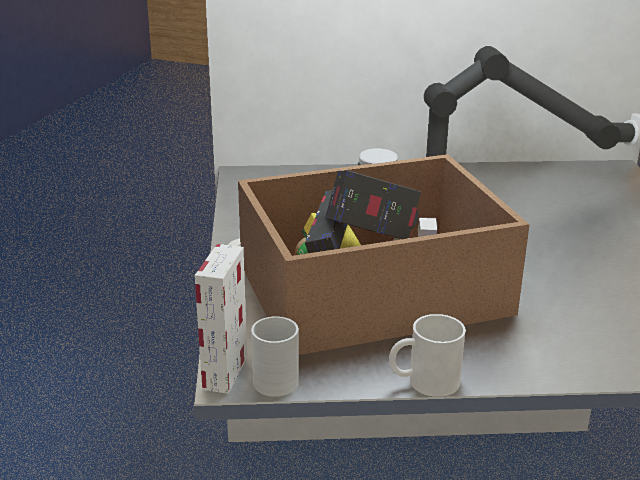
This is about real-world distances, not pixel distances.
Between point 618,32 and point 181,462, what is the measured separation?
149.4 centimetres

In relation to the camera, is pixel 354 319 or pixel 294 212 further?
pixel 294 212

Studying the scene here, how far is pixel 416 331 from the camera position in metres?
1.292

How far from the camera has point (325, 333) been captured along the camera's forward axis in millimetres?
1397

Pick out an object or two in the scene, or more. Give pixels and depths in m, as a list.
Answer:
- box [221, 317]: 1.251 m
- block [427, 227]: 1.538 m

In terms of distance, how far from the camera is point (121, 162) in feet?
13.463

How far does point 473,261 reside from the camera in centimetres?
142.4

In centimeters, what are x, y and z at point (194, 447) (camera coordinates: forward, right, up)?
(240.5, -33.4, -55.3)

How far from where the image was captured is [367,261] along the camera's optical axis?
1360 mm

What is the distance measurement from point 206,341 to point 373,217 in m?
0.339

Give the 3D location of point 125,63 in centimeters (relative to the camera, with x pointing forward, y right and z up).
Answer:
(526.0, -113.3, 102.8)

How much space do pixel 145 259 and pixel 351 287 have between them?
205.4cm

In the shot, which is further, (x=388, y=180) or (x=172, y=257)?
(x=172, y=257)

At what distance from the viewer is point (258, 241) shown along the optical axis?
1.476 m

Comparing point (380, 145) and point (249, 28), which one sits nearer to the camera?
point (249, 28)

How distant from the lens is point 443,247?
139.3 centimetres

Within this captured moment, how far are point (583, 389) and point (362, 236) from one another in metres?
0.523

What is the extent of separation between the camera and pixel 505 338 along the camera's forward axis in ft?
4.738
